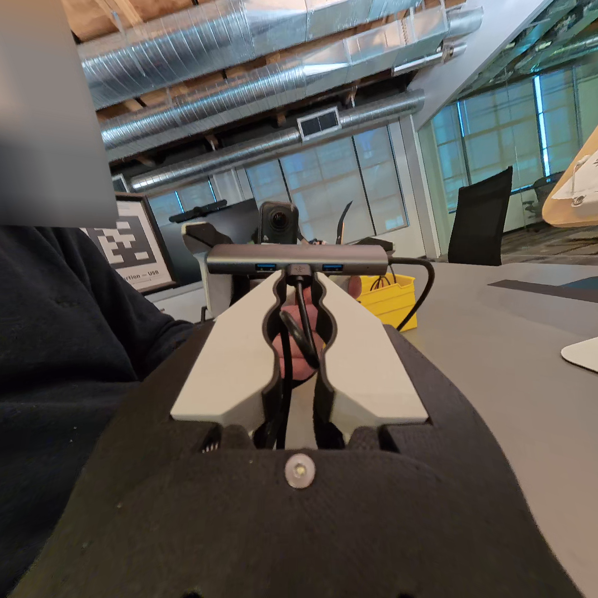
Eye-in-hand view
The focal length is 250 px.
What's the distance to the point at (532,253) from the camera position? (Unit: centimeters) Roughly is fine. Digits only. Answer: 328
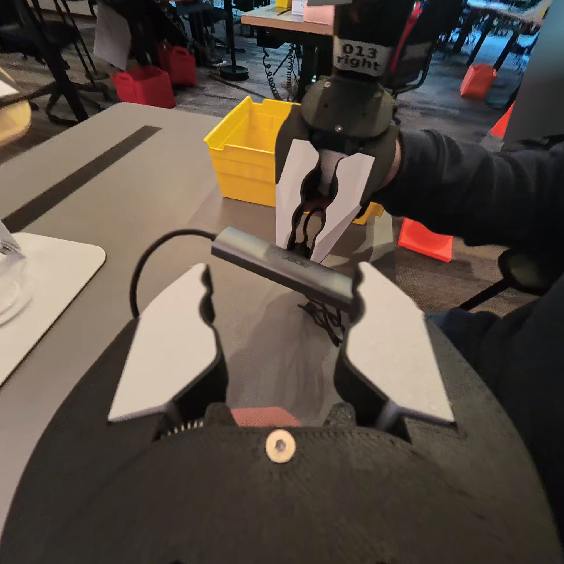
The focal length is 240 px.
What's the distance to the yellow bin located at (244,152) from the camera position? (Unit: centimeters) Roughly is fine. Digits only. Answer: 35
